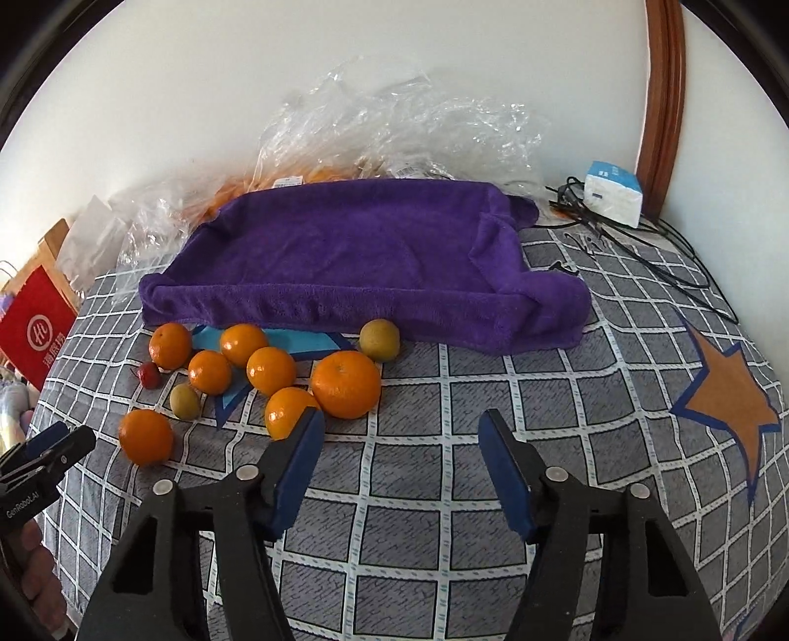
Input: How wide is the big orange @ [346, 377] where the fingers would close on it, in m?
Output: 0.041 m.
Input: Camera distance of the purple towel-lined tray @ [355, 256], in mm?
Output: 270 mm.
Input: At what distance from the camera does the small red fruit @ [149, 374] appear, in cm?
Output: 18.2 cm.
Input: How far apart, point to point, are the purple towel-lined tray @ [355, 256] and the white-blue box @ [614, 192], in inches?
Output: 13.9 in.
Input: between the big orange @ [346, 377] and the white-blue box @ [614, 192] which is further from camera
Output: The white-blue box.
